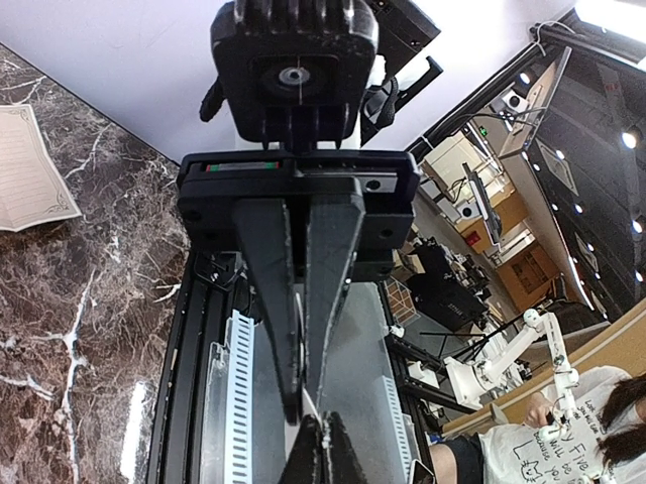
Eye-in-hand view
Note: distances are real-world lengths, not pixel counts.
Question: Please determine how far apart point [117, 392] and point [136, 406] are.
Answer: About 2.5 cm

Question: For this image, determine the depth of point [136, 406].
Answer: About 30.1 cm

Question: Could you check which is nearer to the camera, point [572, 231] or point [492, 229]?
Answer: Point [492, 229]

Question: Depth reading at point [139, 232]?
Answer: About 45.5 cm

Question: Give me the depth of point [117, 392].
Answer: About 29.5 cm

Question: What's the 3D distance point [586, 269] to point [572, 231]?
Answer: About 75.7 cm

